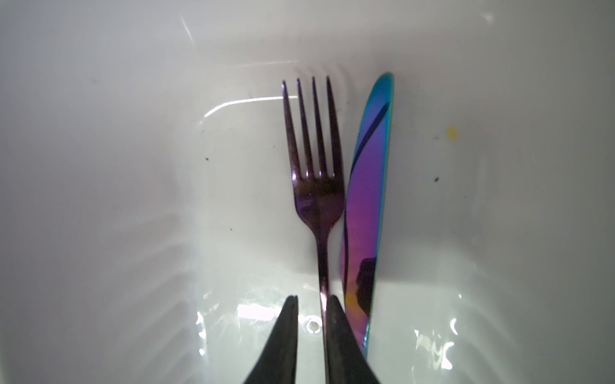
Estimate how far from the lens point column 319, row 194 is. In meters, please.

0.098 meters.

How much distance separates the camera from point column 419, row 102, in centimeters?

8.6 centimeters.

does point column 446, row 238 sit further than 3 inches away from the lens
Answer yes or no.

Yes.

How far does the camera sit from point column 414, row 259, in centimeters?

9.9 centimeters.

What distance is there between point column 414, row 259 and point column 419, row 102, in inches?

2.5 inches.

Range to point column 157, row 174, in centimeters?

10.6 centimeters.

